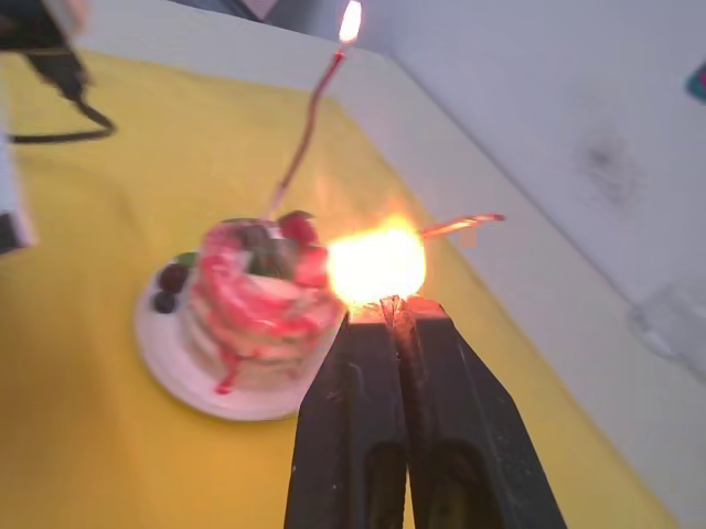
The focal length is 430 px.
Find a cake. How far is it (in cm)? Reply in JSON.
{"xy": [258, 311], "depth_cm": 18.6}
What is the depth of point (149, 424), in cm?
20.8
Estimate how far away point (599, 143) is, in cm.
62.0
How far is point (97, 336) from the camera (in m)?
0.224
